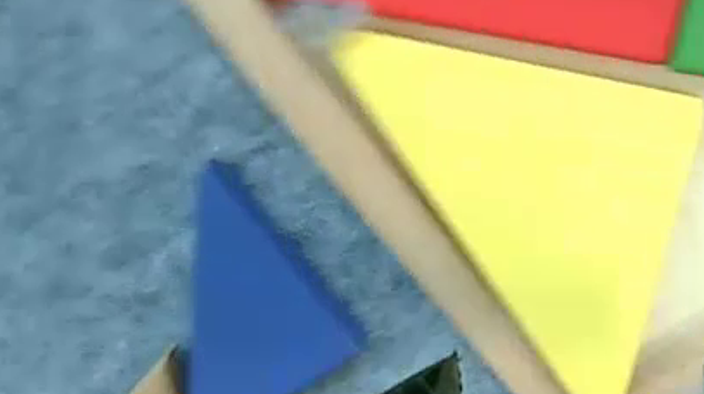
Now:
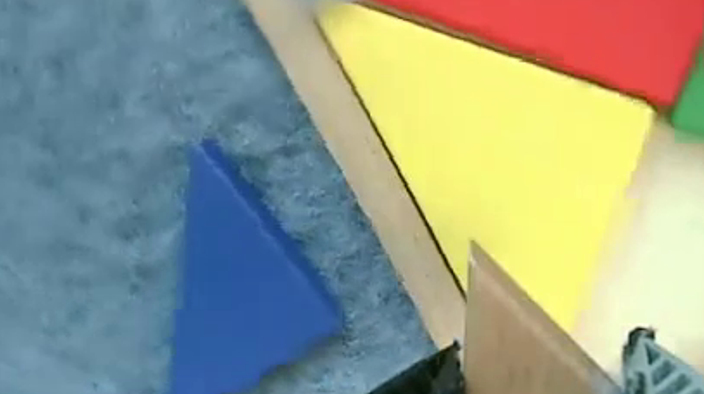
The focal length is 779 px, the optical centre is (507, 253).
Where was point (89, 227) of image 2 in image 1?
[78, 263]
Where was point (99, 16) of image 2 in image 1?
[38, 40]
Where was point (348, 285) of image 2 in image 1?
[356, 284]
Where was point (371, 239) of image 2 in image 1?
[370, 232]
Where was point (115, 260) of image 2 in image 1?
[112, 292]
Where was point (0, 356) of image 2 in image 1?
out of view
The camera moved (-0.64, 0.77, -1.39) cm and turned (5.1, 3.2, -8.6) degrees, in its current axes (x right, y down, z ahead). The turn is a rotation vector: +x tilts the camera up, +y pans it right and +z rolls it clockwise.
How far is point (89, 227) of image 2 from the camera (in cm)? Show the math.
In image 1: (78, 263)
Lens distortion: small
With the camera's turn undone = (78, 263) rotated by (-5.1, -3.2, 8.6) degrees = (17, 264)
Shift in x = 17 - 89 = -72 px
Pixels from centre = 17 - 507 = -490 px
Depth = (focal length × move right - pixels from centre × move ahead) / shift = (779 × (-0.64) - (-490) × (-1.39)) / (-72) = (-498.56 - 681.1) / (-72) = -1179.66 / (-72) = 16.4 cm
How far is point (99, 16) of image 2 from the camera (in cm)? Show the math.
In image 1: (38, 40)
Lens distortion: small
With the camera's turn undone = (38, 40) rotated by (-5.1, -3.2, 8.6) degrees = (22, 36)
Shift in x = 22 - 99 = -77 px
Pixels from centre = 22 - 507 = -485 px
Depth = (focal length × move right - pixels from centre × move ahead) / shift = (779 × (-0.64) - (-485) × (-1.39)) / (-77) = (-498.56 - 674.15) / (-77) = -1172.71 / (-77) = 15.2 cm
